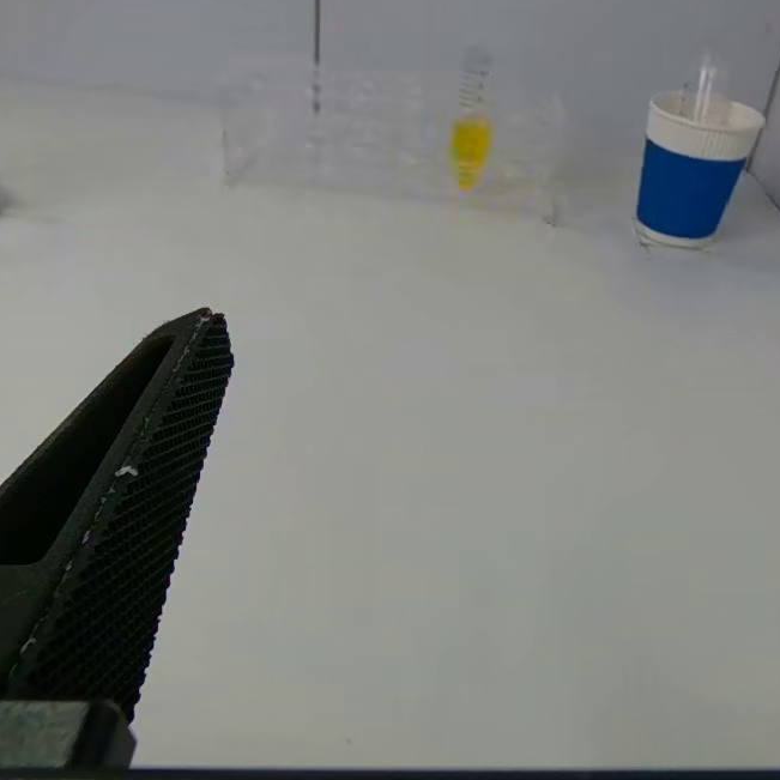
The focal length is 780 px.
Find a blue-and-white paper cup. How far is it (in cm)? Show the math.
Position in the image: (695, 152)
Endpoints: (681, 246), (704, 125)
Size in the image = √((704 - 681)² + (246 - 125)²) = 123 px
Physical size ≈ 8.5 cm
Depth = focal length · physical size / size in the image = 780 · 8.5 / 123 = 53.9 cm
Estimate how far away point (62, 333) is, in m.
0.38
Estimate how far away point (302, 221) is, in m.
0.52
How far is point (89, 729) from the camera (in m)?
0.06
